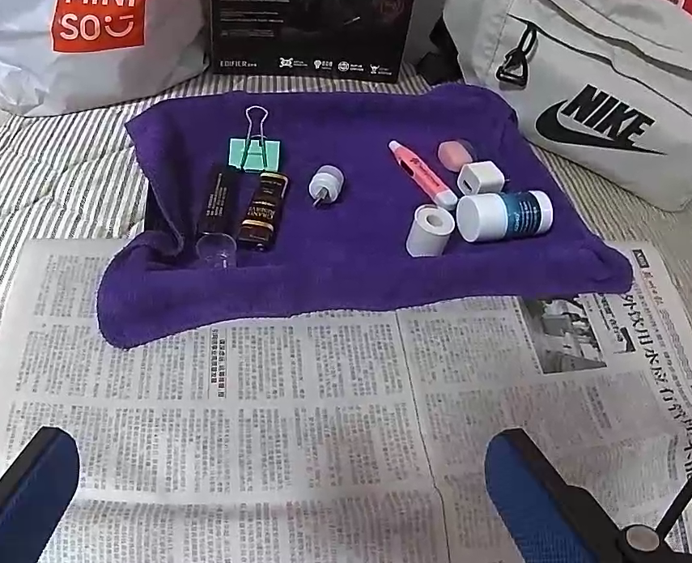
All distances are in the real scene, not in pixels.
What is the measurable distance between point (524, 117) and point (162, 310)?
398mm

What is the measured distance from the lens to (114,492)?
227 millimetres

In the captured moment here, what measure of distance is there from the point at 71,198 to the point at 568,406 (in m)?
0.412

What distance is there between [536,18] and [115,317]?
0.458 meters

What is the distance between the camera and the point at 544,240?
15.63 inches

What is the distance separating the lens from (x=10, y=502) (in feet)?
0.222

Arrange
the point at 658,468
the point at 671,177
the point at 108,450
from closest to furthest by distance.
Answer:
the point at 108,450
the point at 658,468
the point at 671,177

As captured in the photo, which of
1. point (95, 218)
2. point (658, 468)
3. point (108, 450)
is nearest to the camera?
point (108, 450)

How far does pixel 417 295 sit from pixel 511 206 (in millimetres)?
110

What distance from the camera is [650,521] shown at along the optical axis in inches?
10.10

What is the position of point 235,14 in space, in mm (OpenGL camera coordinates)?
(-106, 276, -450)

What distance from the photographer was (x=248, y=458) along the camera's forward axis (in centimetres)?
25.4

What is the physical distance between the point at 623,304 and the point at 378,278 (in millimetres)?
222

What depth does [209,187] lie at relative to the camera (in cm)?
36.8

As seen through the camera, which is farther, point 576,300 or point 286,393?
point 576,300

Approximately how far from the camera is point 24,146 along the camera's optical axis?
39.8 cm

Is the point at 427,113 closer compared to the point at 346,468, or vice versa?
the point at 346,468

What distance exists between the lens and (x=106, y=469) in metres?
0.235

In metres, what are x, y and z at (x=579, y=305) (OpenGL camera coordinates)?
(0.188, -0.018, -0.366)

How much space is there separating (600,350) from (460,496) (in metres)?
0.169

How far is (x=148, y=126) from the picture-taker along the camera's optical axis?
0.378 m

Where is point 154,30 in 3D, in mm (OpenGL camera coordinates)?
(-169, 233, -390)

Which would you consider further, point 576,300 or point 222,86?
point 222,86
